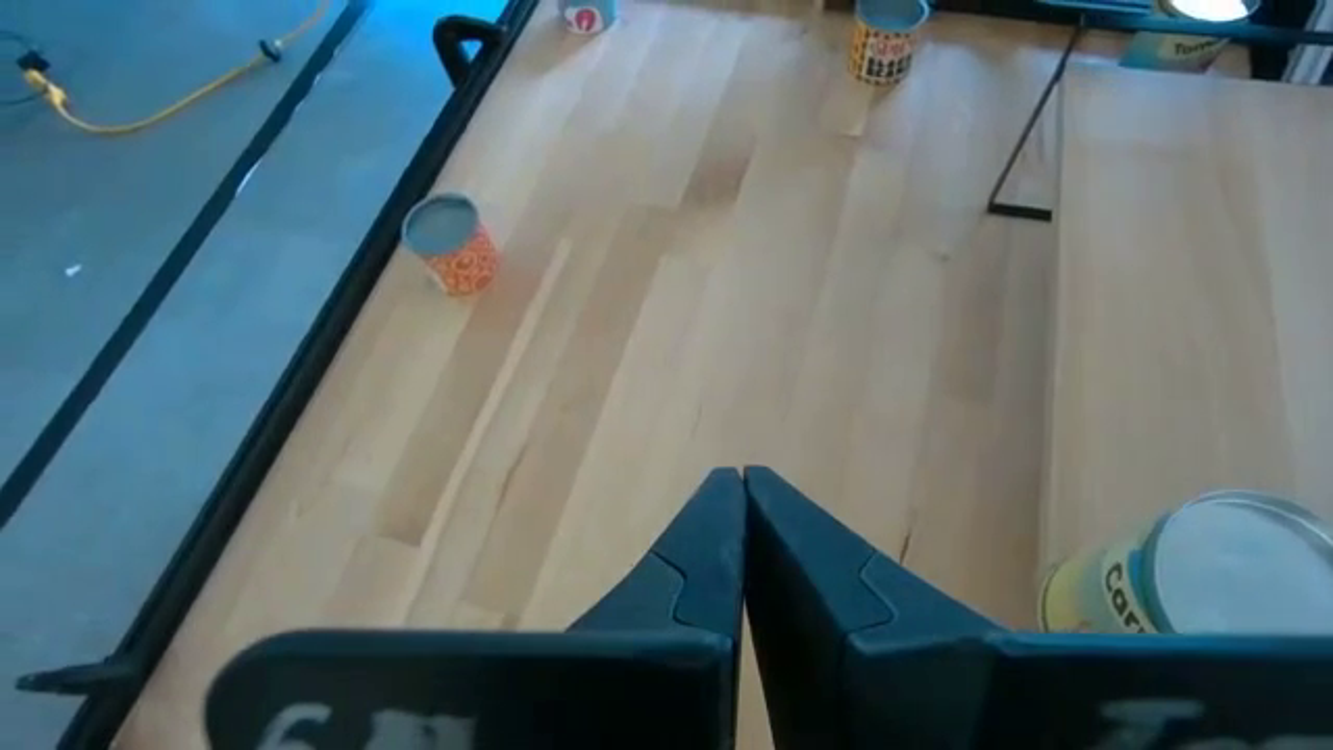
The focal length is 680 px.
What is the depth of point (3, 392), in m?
1.691
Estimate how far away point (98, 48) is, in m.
2.264
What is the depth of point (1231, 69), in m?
0.621
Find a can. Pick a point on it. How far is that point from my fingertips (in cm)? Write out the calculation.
Where the fingertips would meet: pixel (735, 499), depth ≈ 11.0 cm
Can: pixel (446, 238), depth ≈ 54.7 cm
Forward = object depth - fingertip depth = 54.7 - 11.0 = 43.7 cm
Right of the fingertips ≈ -19.4 cm
Down from the fingertips ≈ -13.6 cm
Total distance = √(forward² + right² + down²) = √(43.7² + (-19.4)² + (-13.6)²) = 49.7 cm
